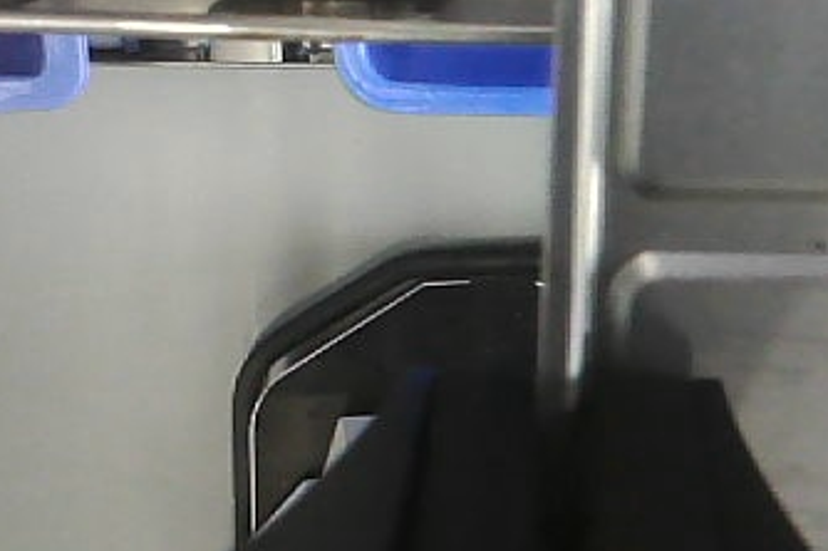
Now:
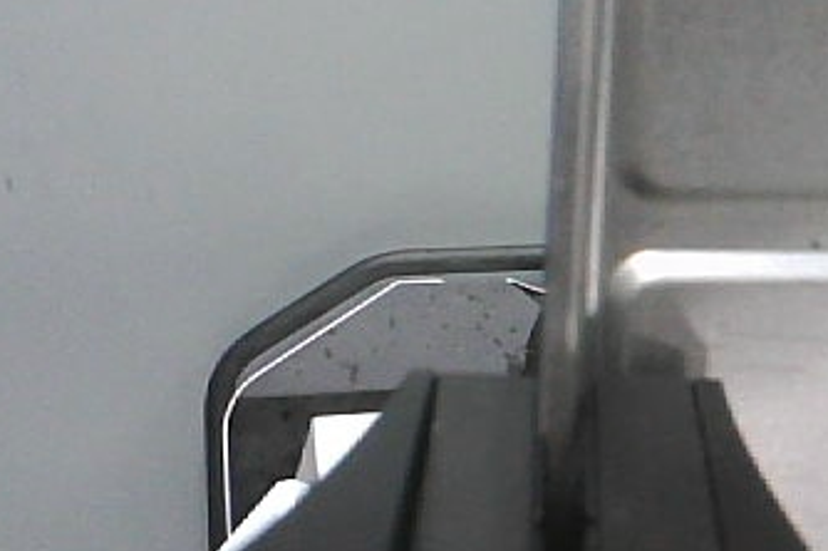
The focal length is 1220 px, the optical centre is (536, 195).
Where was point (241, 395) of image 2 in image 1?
[268, 395]
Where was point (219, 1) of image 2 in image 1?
out of view
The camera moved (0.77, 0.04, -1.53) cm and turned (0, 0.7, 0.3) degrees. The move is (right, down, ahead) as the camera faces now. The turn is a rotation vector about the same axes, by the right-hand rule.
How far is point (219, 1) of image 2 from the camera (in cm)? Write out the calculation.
Match in image 1: out of view, so can't triangulate
Depth by eye ≈ 87.6 cm
